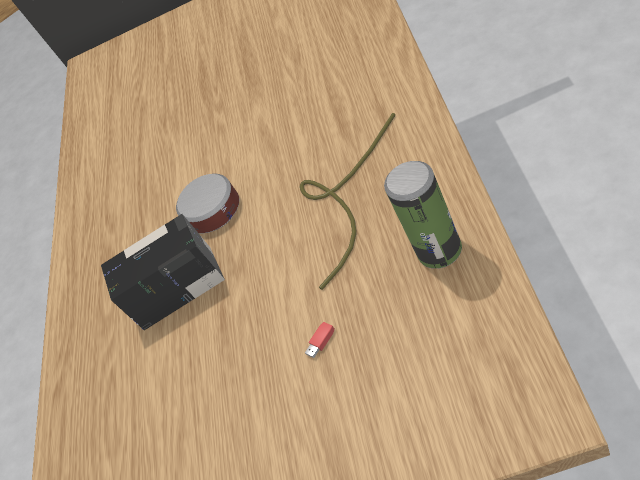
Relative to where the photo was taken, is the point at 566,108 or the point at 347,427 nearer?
the point at 347,427

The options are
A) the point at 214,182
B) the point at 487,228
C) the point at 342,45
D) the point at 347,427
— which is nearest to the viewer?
the point at 347,427

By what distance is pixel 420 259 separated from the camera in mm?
856

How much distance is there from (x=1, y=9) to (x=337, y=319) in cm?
295.4

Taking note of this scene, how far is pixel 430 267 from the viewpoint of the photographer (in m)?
0.86

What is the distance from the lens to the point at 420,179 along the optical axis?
76.6cm

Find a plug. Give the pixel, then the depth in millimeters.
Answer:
[319,339], 850 millimeters

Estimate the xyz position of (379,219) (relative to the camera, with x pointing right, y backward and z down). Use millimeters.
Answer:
(74, -936, -26)

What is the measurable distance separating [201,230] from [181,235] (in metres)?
0.09

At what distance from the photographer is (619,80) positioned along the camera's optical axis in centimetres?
175.0

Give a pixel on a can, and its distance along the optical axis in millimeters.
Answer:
(423,214), 780 millimeters

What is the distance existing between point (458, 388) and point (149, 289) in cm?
40.2

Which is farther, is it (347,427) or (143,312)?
(143,312)

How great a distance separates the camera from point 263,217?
39.99 inches

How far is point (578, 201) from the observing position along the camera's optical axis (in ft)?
5.23

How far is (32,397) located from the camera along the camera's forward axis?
73.10 inches

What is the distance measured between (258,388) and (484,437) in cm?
26.4

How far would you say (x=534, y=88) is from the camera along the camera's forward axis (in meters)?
1.84

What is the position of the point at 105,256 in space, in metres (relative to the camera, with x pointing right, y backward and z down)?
(-0.312, -1.092, 0.024)
